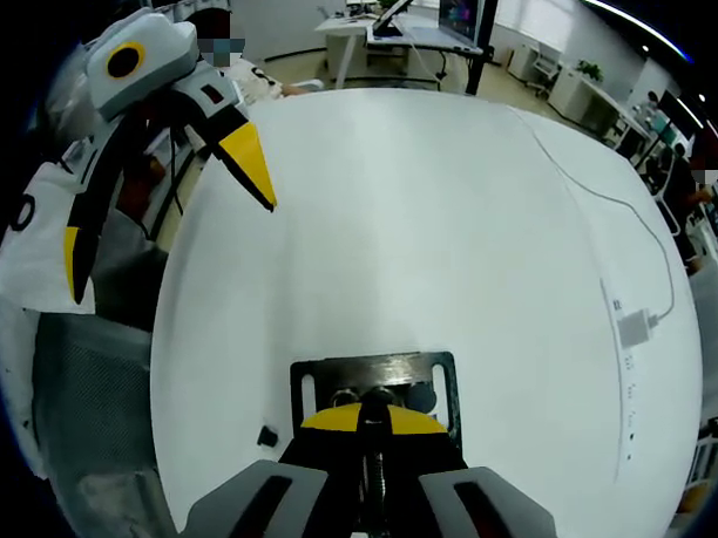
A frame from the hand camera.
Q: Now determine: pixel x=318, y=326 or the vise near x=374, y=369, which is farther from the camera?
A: Of the two, pixel x=318, y=326 and the vise near x=374, y=369, the farther is pixel x=318, y=326.
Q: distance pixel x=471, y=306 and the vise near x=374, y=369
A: Taking depth into account, pixel x=471, y=306 and the vise near x=374, y=369 are 117 millimetres apart.
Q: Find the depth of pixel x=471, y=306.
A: The range from the camera to pixel x=471, y=306 is 214 millimetres.
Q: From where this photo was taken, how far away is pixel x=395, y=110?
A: The range from the camera to pixel x=395, y=110 is 368 millimetres.
